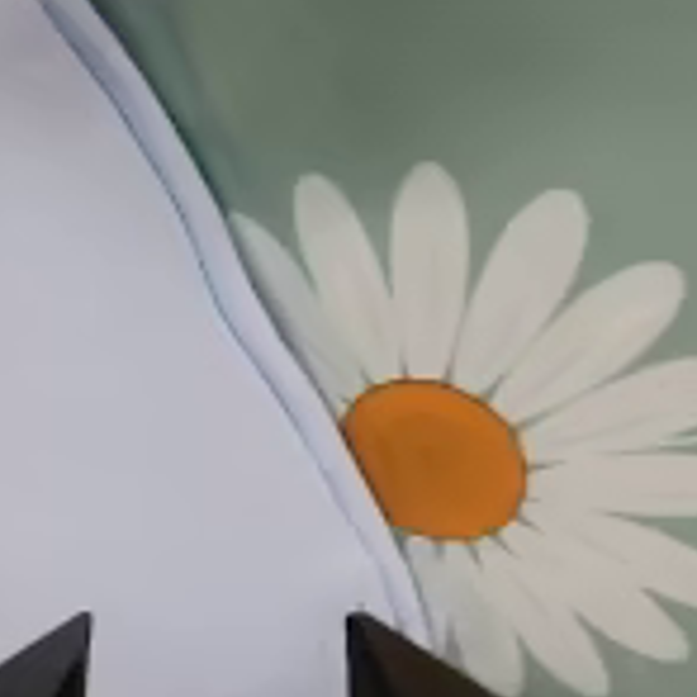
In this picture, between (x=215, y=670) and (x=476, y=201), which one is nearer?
(x=476, y=201)

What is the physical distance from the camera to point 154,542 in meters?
0.27

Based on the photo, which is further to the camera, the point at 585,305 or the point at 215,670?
the point at 215,670

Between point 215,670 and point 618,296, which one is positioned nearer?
point 618,296

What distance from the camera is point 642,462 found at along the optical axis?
0.21 m

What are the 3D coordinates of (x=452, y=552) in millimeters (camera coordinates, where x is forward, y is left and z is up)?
(237, -22, -44)

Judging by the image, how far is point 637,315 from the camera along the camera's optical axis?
19.7 centimetres

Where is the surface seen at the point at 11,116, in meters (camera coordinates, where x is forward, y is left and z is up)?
(0.222, 0.069, 0.048)

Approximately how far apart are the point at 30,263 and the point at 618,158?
4.95 inches

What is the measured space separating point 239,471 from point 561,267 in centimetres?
8.8

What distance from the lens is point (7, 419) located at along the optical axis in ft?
0.87

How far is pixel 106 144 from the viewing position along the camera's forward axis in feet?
0.71

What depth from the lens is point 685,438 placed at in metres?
0.20

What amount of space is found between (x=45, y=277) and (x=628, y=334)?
0.12 metres

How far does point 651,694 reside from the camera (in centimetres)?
23.6

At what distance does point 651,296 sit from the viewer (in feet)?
0.64

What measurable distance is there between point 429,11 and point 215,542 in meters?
0.13

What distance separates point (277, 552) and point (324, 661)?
0.03 meters

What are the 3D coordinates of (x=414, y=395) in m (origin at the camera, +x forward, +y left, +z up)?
(0.221, -0.013, -0.010)

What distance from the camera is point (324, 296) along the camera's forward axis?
21.6cm

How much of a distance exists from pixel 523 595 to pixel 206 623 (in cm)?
8.5
